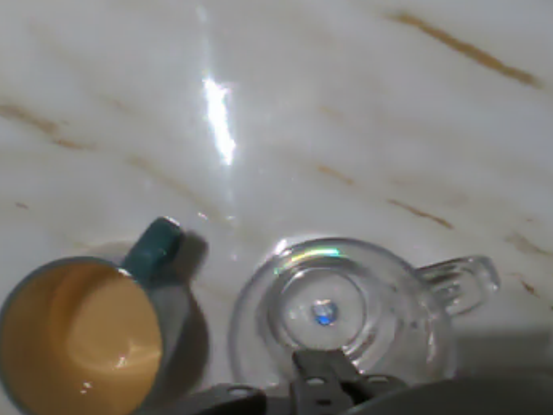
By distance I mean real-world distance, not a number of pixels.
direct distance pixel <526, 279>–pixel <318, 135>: 142 millimeters
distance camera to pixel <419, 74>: 428 millimeters
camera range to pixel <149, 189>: 432 millimeters
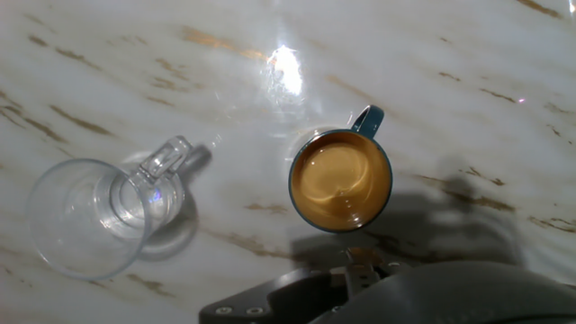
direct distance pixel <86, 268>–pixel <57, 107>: 179 millimeters
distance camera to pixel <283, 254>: 433 millimeters
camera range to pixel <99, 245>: 426 millimeters
